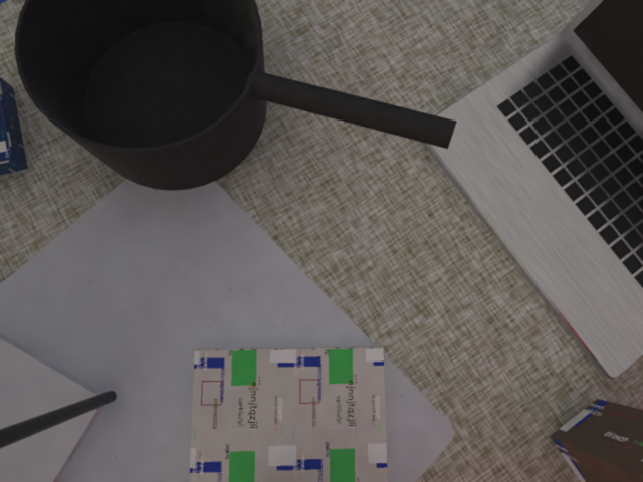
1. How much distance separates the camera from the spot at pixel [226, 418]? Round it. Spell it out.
forty-three centimetres
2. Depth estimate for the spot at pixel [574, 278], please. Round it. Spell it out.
forty-seven centimetres
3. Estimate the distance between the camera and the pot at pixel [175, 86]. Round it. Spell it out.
forty-nine centimetres
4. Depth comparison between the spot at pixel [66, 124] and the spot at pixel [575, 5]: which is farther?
the spot at pixel [575, 5]
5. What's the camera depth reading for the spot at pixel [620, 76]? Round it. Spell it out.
fifty centimetres
